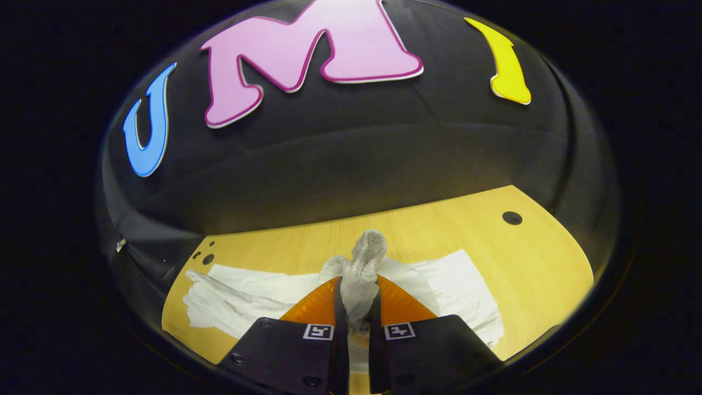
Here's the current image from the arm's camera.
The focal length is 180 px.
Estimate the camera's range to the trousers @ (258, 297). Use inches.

10.8

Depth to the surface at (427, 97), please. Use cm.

22.7

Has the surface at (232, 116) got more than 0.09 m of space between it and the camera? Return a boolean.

True

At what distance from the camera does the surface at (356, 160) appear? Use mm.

322

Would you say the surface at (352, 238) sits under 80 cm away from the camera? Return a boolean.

True

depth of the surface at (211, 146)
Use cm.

25.3

